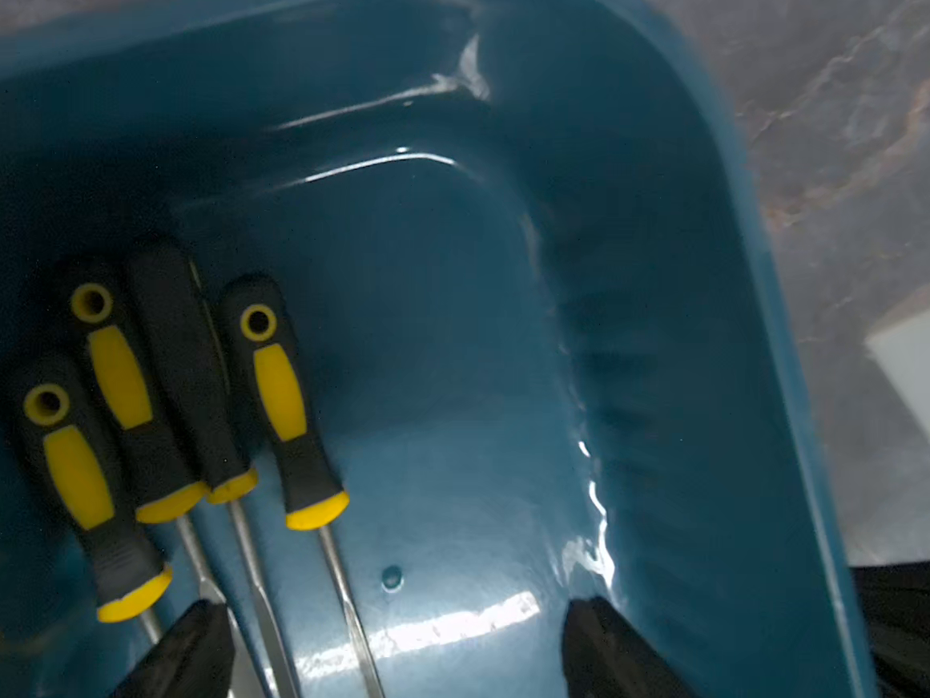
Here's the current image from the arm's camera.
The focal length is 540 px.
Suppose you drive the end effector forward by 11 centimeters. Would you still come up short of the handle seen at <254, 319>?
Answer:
no
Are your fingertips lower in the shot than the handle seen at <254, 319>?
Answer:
yes
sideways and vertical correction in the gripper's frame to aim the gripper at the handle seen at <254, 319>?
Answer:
left: 3.4 centimeters and up: 2.8 centimeters
